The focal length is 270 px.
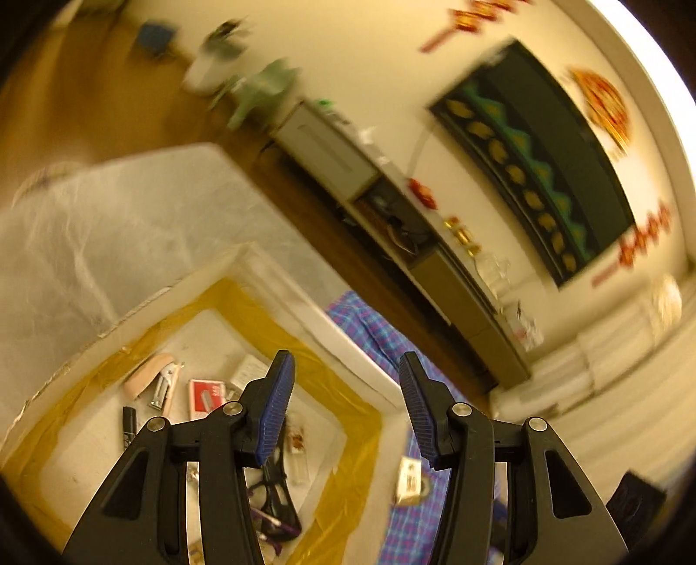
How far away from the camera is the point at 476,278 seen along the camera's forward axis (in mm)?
1395

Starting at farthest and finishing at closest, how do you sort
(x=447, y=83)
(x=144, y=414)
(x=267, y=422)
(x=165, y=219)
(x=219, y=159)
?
(x=447, y=83) > (x=219, y=159) > (x=165, y=219) > (x=144, y=414) > (x=267, y=422)

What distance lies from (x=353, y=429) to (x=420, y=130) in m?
1.612

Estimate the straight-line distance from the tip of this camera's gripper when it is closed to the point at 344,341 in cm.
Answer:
10.3

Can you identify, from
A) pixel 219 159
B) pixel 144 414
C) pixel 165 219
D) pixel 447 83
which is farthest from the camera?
pixel 447 83

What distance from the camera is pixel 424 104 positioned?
1269 millimetres

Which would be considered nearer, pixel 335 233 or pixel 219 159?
pixel 219 159

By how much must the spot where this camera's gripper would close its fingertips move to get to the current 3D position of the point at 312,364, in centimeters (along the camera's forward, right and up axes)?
(12.7, -3.1, -4.1)

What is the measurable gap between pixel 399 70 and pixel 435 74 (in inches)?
8.53

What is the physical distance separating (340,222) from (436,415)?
5.214 feet

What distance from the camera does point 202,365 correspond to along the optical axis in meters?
0.242

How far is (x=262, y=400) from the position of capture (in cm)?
7.8

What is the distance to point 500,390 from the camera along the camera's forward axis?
5.460 feet

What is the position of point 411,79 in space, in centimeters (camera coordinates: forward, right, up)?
(121.1, 40.2, 124.6)

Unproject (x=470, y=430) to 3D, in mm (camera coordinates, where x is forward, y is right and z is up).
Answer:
(62, 36, -41)

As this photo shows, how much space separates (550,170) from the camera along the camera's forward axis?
109.1cm

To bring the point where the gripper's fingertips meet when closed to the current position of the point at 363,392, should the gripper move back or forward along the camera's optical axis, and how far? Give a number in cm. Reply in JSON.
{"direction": "forward", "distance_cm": 12.2}

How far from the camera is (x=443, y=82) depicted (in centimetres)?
116.0

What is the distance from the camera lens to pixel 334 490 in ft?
0.721

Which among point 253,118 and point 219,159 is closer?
point 219,159

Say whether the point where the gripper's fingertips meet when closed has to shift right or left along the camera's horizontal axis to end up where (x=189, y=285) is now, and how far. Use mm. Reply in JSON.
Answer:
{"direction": "left", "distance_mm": 109}

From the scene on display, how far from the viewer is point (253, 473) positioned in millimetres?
204

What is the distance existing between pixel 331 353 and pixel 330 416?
0.109 metres

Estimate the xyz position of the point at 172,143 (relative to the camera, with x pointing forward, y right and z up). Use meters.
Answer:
(1.003, -0.865, 0.731)

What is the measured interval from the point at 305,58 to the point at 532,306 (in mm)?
2367

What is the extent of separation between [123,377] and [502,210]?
181.8 cm

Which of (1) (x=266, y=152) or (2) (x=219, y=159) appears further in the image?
(1) (x=266, y=152)
